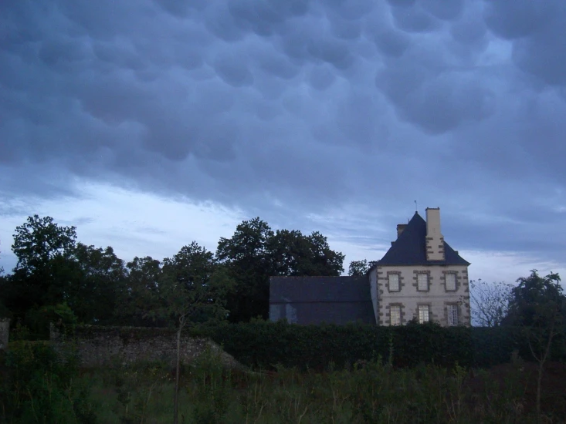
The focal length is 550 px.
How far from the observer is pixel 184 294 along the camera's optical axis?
1090 cm

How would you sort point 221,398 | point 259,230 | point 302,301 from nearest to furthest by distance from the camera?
1. point 221,398
2. point 302,301
3. point 259,230

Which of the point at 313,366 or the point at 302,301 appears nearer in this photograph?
the point at 313,366

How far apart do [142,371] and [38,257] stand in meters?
31.9

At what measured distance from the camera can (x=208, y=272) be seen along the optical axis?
16911mm

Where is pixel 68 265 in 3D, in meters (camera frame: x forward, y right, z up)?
(40.60, -15.80, -3.96)

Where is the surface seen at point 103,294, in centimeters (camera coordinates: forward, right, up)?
(4162, -1358, -628)

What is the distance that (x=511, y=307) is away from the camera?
17343mm

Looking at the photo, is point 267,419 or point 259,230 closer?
point 267,419

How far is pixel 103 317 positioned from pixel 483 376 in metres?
34.0

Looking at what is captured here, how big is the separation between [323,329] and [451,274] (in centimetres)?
1591

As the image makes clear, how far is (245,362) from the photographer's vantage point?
77.2 ft

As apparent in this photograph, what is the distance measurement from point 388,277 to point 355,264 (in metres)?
18.0

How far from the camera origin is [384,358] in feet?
77.7

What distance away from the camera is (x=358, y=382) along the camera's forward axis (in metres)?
11.6

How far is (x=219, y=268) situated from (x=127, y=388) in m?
4.63

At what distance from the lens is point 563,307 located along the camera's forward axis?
13.5 meters

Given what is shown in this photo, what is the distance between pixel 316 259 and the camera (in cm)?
4684

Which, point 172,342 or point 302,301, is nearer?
point 172,342

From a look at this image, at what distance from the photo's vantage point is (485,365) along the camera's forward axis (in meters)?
23.2

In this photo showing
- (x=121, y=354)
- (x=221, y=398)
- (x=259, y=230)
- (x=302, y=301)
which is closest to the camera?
(x=221, y=398)

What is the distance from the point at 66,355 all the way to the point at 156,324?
29624 mm

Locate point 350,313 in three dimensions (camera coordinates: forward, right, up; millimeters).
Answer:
(36551, 4459, -6746)
